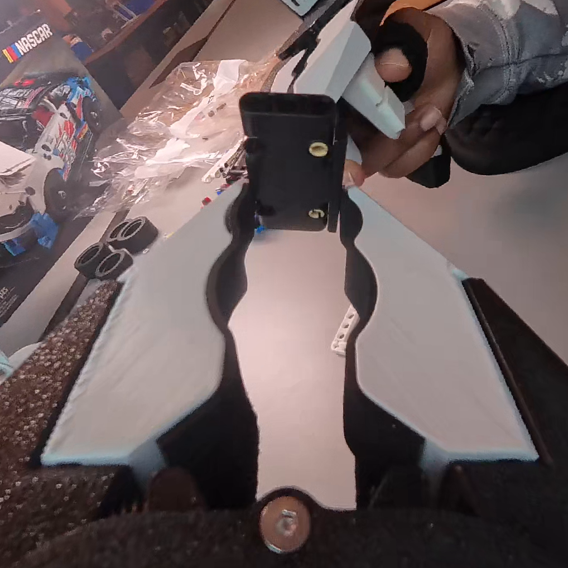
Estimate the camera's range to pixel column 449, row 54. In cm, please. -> 25.7cm
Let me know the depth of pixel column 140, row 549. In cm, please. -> 5.4cm
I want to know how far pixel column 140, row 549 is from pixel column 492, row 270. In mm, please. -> 268mm
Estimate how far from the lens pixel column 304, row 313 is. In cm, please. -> 33.7cm
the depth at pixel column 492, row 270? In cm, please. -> 27.5cm
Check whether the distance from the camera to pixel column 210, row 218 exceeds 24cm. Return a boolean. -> False
